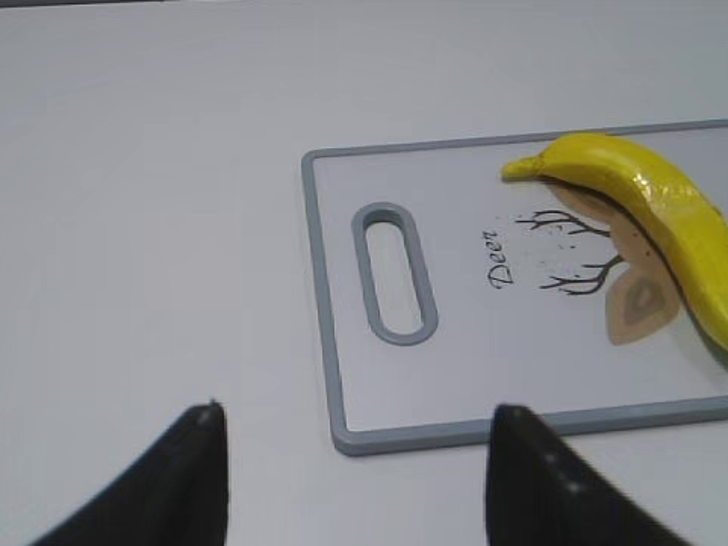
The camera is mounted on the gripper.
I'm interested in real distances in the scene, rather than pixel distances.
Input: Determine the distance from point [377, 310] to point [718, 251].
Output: 192 mm
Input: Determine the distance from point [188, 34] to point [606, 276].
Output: 403 mm
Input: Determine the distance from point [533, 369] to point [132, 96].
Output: 372 mm
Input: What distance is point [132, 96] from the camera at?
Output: 575 mm
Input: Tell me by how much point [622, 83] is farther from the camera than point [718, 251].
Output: 157 mm
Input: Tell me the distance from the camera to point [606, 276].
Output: 450 mm
